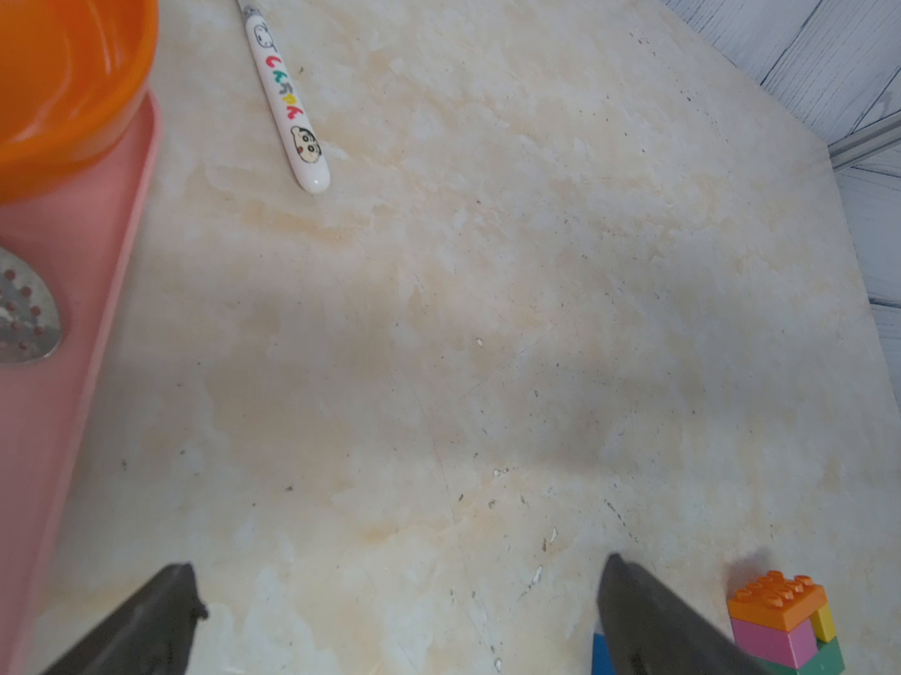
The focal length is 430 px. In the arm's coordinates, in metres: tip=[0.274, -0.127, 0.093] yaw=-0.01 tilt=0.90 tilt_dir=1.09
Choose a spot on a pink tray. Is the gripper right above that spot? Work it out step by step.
Pink tray: at (13, 459)
Where the gripper would land: (282, 535)
Error right in the image ≈ -0.085 m
Error up in the image ≈ 0.024 m
Image right, in the arm's axes = (cos(yaw), sin(yaw)) = (cos(-0.01), sin(-0.01)) = (1.000, -0.010)
Image up, in the arm's axes = (-sin(yaw), cos(yaw)) = (0.010, 1.000)
Move = error right × image right + error up × image up = -0.085 × (1.000, -0.010) + 0.024 × (0.010, 1.000) = (-0.085, 0.025) m
New position = tip + move = (0.274, -0.127) + (-0.085, 0.025) = (0.189, -0.102) m
Length of the move = √((-0.085)² + 0.025²) = 0.089 m
Lined up (within 0.02 m)? 0.089 ≥ 0.02, so no
